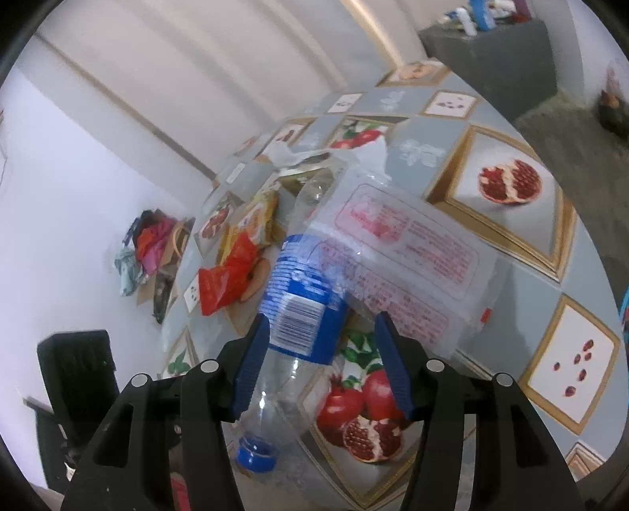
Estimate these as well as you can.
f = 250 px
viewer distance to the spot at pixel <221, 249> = 35 centimetres
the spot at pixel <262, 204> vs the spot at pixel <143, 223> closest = the spot at pixel <262, 204>
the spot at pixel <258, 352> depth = 10 centimetres
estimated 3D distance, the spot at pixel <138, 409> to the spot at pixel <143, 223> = 144 centimetres
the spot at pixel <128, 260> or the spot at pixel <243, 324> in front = the spot at pixel <243, 324>
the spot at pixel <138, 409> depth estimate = 5 centimetres
